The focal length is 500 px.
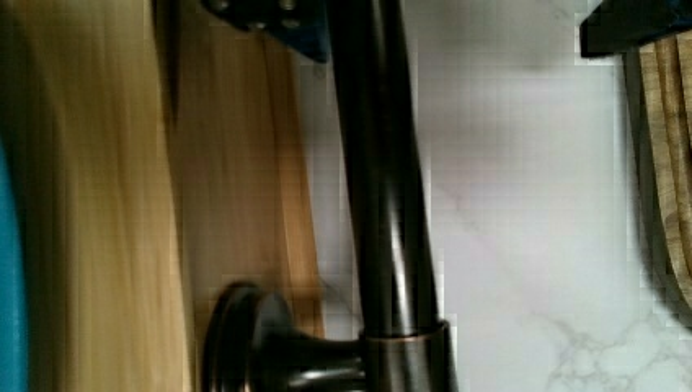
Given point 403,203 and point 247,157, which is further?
point 247,157

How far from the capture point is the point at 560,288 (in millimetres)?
214

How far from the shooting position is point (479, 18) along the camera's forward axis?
0.222 meters

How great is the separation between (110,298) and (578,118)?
7.48 inches

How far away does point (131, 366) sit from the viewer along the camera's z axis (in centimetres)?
10.0

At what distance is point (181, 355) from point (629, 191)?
18.7 centimetres

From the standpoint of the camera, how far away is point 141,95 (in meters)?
0.102

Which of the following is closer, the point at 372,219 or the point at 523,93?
the point at 372,219

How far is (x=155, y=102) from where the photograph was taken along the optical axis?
0.102 m

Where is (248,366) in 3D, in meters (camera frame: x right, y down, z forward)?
(-0.026, 0.044, 0.125)

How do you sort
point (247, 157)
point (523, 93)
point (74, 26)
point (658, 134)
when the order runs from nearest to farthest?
point (74, 26) → point (247, 157) → point (658, 134) → point (523, 93)

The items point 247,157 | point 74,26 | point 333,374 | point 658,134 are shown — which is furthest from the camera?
point 658,134

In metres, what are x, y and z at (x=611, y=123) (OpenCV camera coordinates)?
(0.108, -0.028, 0.211)

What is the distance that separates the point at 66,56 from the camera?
0.340 ft

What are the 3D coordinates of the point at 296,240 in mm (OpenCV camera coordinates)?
(-24, 21, 210)

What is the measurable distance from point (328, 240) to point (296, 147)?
4.4 cm

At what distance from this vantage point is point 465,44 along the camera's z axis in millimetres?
223

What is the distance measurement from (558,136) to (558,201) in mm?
28

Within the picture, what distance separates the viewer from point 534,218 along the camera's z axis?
217 millimetres

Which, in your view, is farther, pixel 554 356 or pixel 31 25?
pixel 554 356

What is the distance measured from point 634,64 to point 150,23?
18.4 centimetres

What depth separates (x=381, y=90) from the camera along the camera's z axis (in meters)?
0.136
